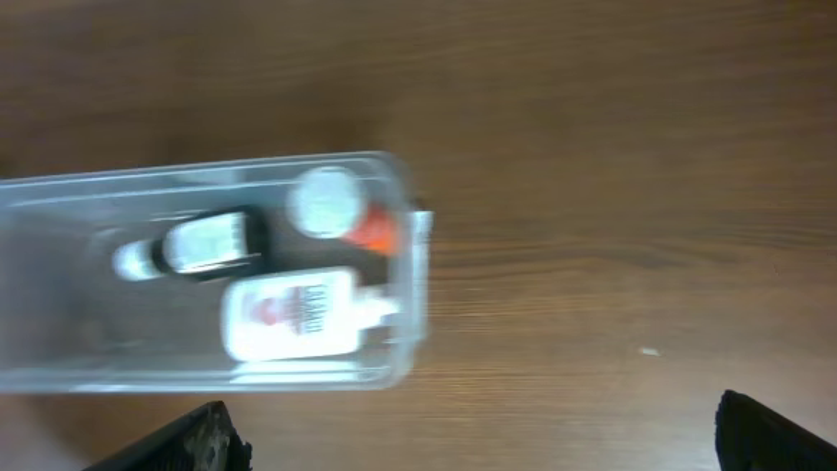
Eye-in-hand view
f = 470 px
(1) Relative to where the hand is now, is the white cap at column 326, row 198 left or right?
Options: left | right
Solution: left
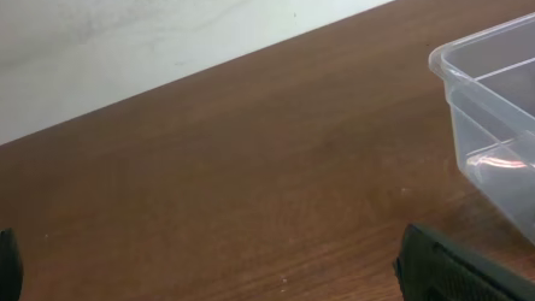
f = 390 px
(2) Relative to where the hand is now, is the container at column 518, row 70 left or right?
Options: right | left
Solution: right
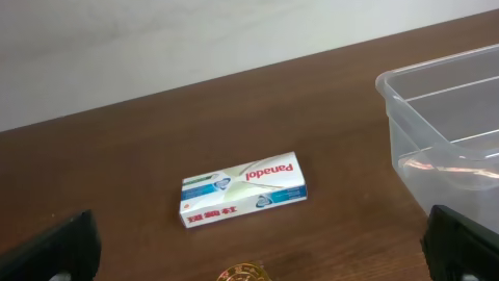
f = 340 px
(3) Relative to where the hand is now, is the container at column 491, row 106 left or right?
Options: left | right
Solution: right
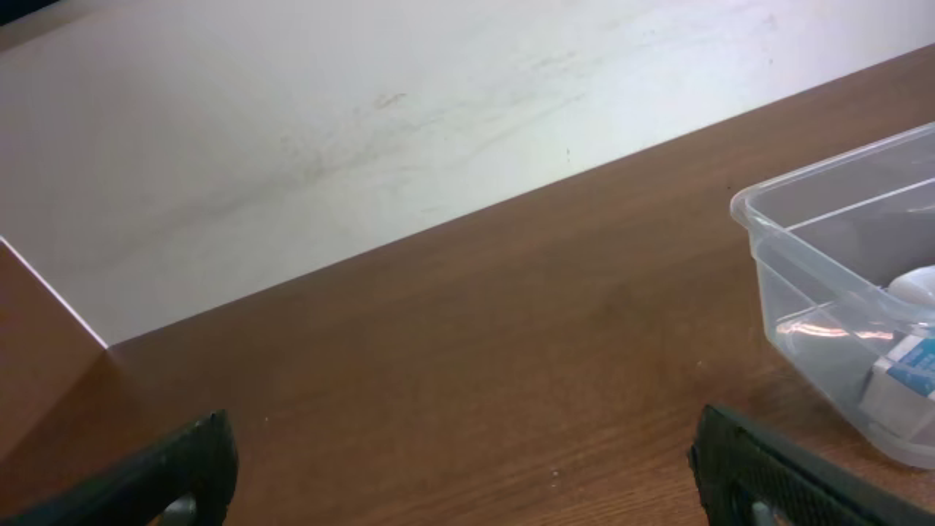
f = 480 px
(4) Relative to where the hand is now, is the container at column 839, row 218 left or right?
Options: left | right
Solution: right
